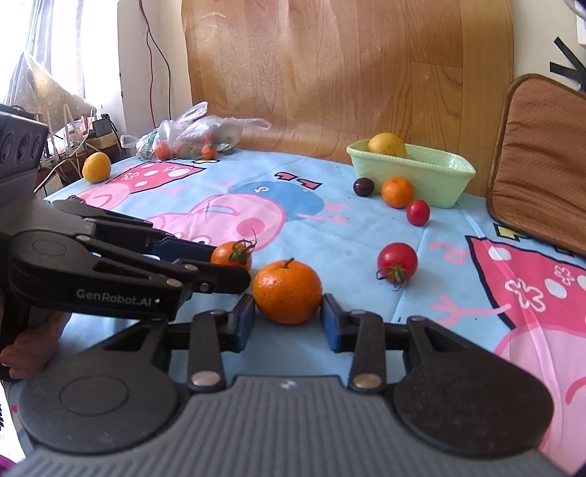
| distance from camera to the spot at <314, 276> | 14 centimetres |
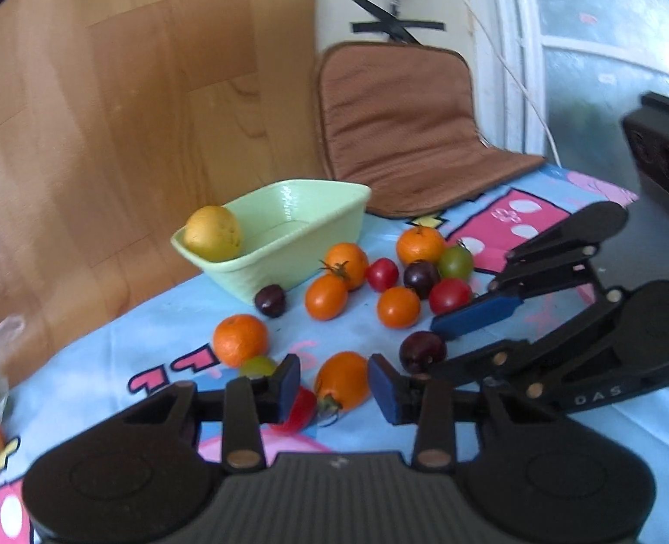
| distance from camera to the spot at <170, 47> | 24 centimetres |
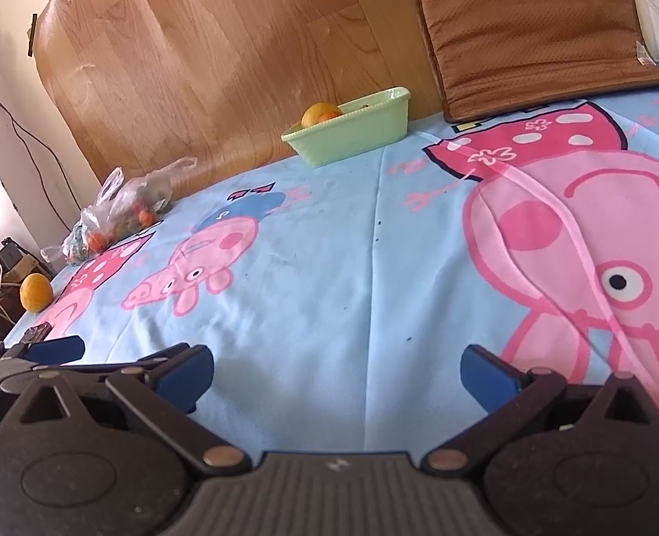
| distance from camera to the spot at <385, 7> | 46 centimetres |
